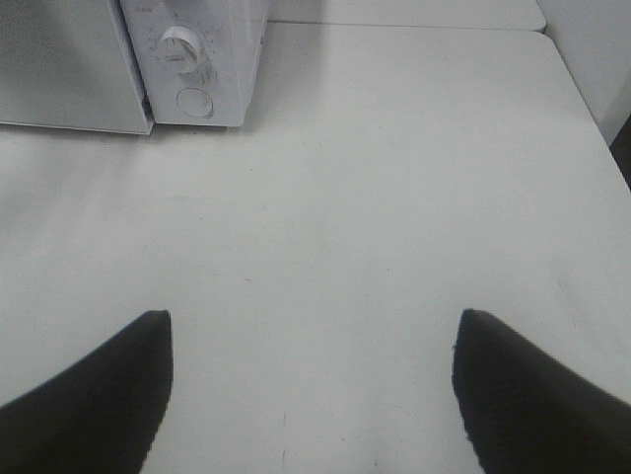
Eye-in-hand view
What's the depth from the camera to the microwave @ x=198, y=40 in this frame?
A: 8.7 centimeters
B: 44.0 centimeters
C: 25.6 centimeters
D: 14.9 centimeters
B

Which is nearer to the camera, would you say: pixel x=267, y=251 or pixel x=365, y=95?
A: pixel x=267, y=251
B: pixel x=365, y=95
A

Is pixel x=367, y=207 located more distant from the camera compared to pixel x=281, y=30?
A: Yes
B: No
B

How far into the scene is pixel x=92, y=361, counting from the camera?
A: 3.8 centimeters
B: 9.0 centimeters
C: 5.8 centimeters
B

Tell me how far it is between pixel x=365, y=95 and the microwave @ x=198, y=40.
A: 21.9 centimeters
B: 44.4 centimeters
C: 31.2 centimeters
A

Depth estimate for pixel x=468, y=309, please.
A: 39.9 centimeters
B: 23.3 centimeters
A

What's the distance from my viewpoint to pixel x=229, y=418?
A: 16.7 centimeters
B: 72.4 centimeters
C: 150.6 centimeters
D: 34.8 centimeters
D

